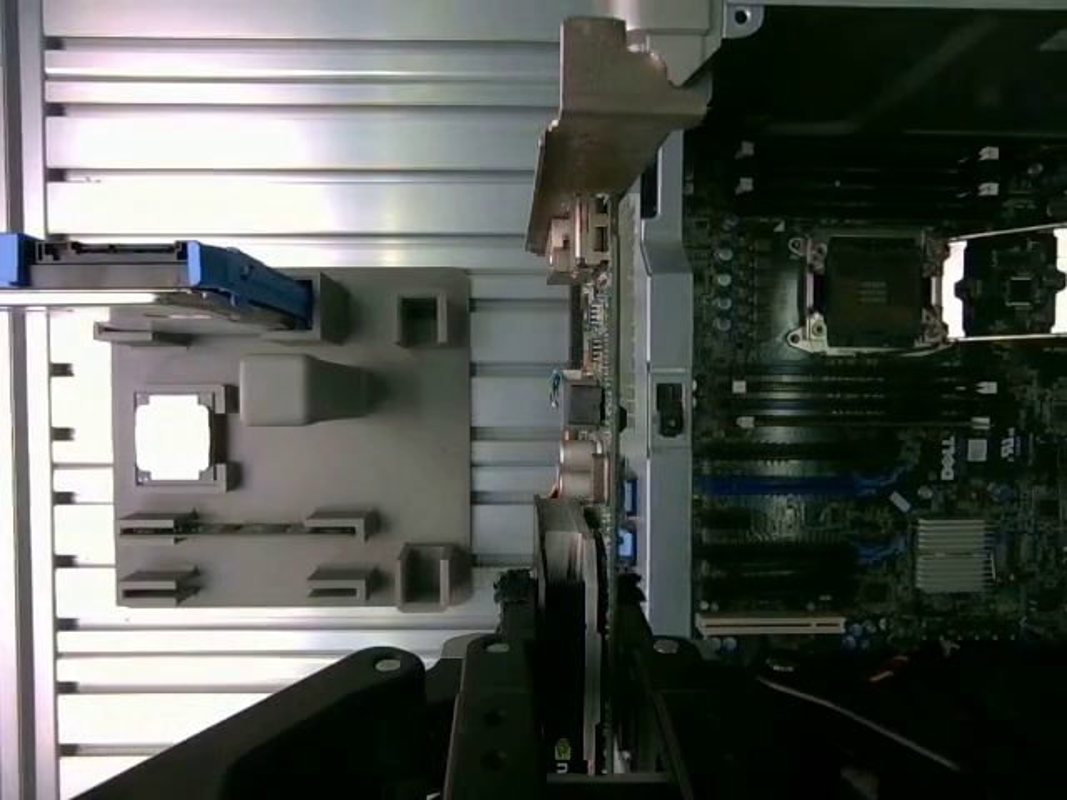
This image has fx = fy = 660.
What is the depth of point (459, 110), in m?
0.40
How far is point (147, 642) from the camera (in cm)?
41.1
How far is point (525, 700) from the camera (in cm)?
9.0
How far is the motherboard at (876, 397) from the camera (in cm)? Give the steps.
Actual size ≈ 30.5 cm
Opposite edges: (876, 140), (876, 647)
Size in pixels = 647 − 140 = 507 px
Distance = focal length × actual size ÷ size in pixels = 660 × 30.5 ÷ 507 = 39.7 cm
